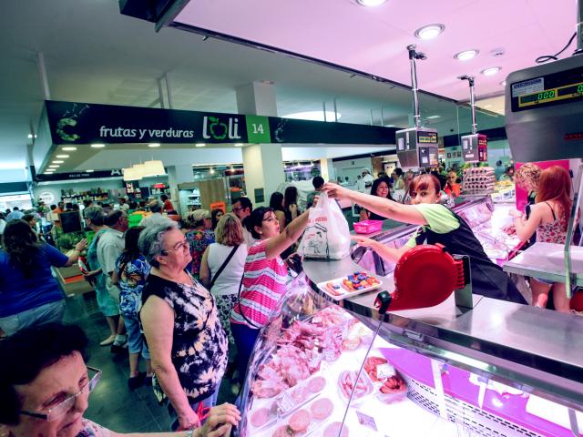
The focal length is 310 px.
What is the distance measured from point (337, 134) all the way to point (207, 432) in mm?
8350

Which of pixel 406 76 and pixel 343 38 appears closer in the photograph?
pixel 343 38

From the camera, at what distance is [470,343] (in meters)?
0.89

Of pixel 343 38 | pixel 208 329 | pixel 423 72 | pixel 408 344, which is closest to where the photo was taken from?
pixel 408 344

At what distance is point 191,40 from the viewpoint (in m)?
4.38

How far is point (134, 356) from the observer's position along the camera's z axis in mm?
3557

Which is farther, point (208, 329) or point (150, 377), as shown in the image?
point (150, 377)

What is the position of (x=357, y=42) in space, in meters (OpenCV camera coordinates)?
(0.64, -1.70, 3.00)

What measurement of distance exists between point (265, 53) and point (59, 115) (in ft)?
10.4

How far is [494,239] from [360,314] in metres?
3.59

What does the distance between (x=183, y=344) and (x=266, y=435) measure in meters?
0.71

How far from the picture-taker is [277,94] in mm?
7660

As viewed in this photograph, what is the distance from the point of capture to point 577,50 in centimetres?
109

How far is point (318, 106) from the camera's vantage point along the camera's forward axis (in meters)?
9.30

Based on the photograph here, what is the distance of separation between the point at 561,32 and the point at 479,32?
1049mm

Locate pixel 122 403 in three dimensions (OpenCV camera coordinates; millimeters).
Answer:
(-1717, 1884, 3162)

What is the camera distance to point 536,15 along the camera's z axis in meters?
2.84

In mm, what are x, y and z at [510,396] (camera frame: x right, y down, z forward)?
(790, 642, 1122)

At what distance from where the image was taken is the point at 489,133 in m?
16.0

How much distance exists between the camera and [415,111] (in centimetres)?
388

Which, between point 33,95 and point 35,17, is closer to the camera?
point 35,17

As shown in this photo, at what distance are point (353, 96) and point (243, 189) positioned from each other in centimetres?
480

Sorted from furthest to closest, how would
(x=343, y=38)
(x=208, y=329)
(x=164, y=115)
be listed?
(x=164, y=115), (x=343, y=38), (x=208, y=329)
